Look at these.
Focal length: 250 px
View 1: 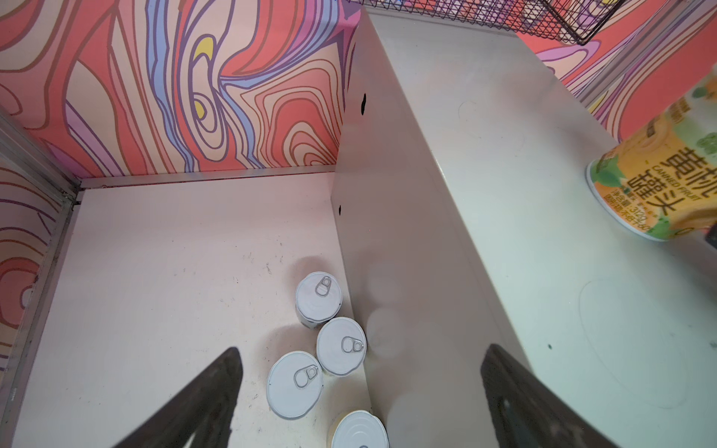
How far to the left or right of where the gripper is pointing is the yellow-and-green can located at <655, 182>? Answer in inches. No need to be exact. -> Right 8 inches.
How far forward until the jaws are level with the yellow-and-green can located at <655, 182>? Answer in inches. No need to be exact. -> 4 inches.
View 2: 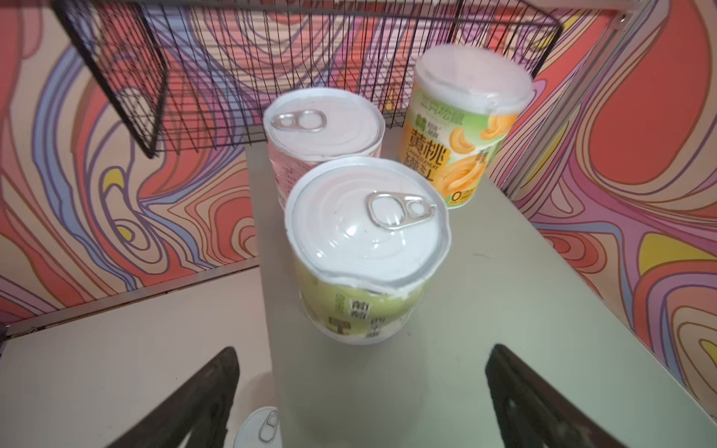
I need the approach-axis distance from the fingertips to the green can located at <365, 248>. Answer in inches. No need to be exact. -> 1 inch.
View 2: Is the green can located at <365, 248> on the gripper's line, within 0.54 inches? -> No.
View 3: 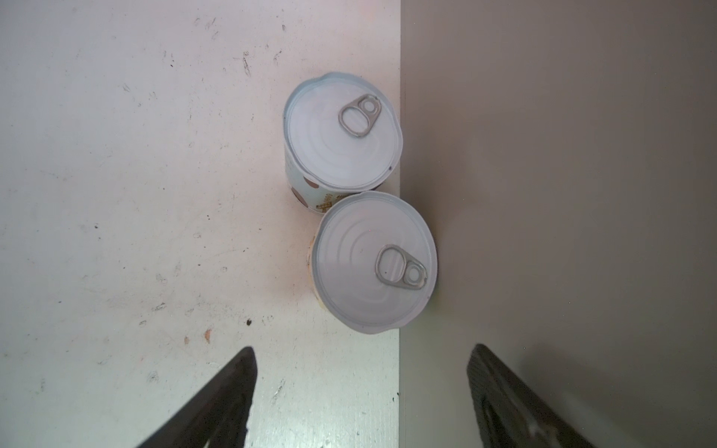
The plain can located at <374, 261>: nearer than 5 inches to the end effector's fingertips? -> Yes.
